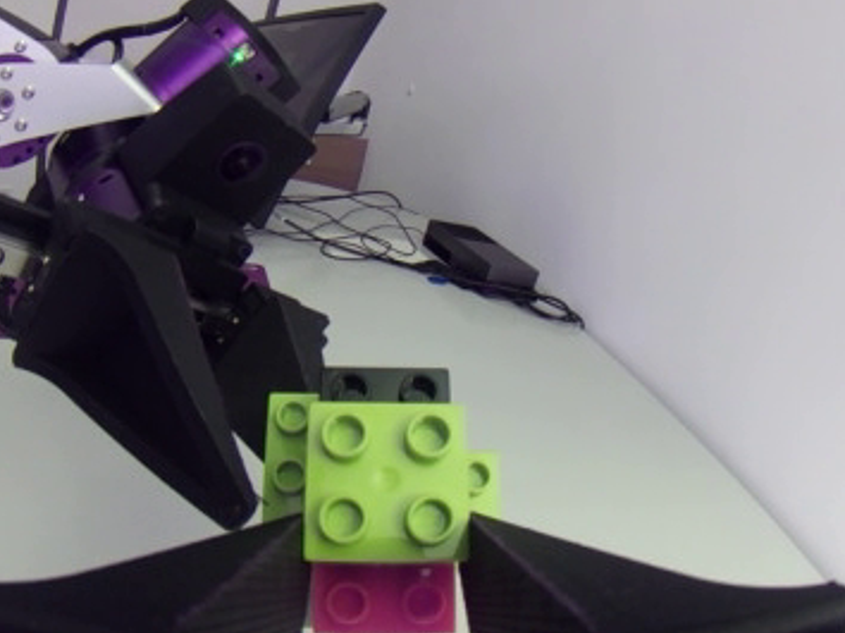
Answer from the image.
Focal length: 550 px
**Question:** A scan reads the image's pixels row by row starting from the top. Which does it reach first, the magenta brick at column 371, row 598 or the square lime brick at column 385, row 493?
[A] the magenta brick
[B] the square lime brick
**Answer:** B

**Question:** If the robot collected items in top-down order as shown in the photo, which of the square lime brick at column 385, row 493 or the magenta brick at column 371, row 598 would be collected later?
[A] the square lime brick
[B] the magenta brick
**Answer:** B

